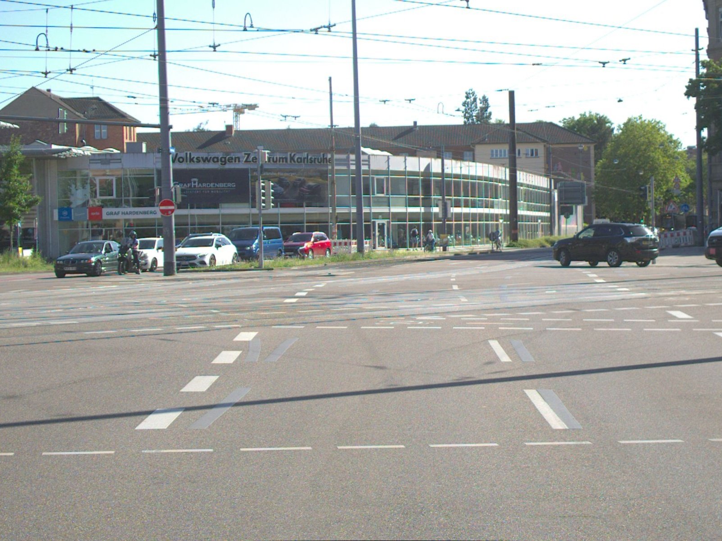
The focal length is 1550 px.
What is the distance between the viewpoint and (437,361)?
731 inches

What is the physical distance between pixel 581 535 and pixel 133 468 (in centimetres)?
358

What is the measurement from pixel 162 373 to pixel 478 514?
8.94m

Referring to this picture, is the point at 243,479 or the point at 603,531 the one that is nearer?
the point at 603,531

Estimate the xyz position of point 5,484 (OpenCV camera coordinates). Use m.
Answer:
(-2.23, 1.34, 9.73)

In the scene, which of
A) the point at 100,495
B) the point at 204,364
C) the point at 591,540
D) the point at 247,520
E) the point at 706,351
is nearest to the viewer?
the point at 591,540

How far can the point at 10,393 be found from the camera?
15.3 meters

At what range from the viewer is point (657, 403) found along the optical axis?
14.3 meters

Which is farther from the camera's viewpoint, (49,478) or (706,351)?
(706,351)

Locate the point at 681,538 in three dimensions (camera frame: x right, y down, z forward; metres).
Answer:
(1.64, 1.36, 7.90)

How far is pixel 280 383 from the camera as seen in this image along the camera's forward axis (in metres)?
16.1

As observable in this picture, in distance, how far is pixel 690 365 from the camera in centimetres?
1791

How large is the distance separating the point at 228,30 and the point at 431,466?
2077 cm

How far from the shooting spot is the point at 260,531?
8107mm

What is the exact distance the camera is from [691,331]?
2267 cm

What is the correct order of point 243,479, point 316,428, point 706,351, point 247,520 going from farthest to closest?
point 706,351 → point 316,428 → point 243,479 → point 247,520

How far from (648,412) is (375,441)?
9.81 ft

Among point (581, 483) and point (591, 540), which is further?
point (581, 483)

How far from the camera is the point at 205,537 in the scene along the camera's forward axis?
788cm

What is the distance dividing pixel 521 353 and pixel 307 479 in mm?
9903

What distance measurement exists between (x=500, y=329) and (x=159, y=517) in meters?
14.7

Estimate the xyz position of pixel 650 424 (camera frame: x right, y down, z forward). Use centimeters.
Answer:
(240, 127, 1283)

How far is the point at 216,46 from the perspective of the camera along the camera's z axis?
111 ft
